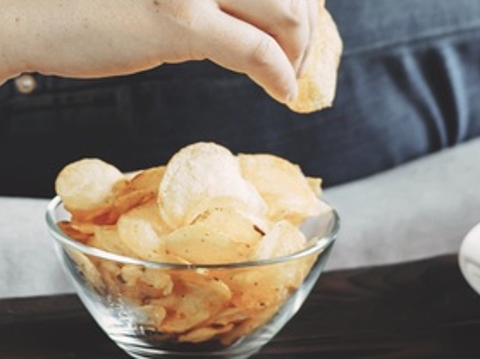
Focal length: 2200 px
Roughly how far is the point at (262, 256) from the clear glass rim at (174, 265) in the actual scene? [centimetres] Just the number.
3.9
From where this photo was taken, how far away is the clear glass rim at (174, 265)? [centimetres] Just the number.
85.4
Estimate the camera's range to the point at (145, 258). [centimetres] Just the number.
87.1
